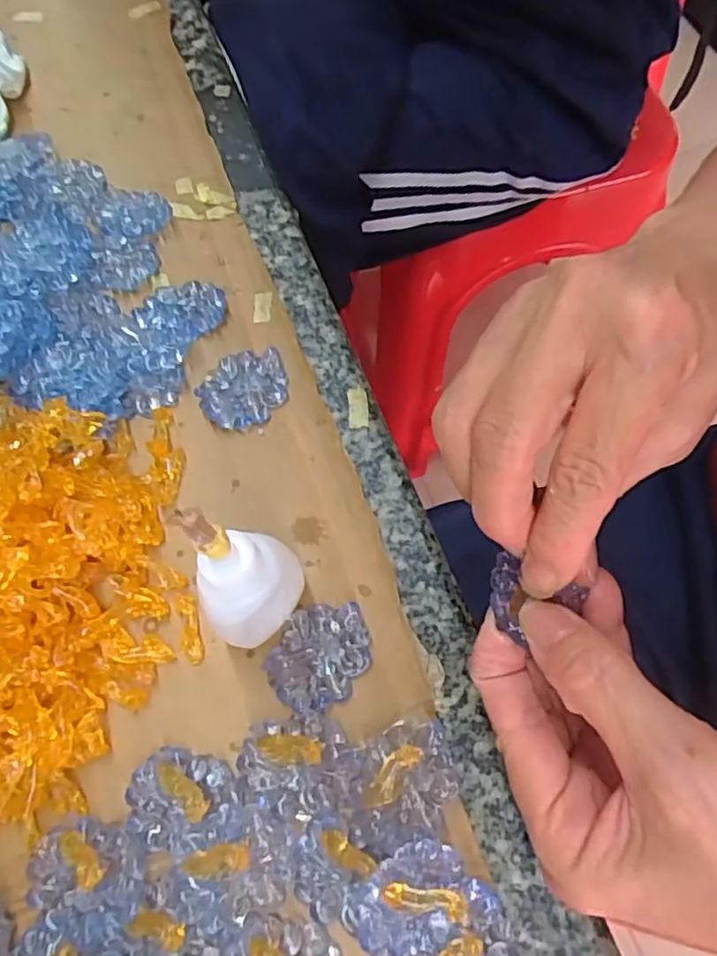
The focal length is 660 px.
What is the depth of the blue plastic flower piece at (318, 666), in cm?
22.6
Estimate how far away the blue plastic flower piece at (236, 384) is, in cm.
26.7
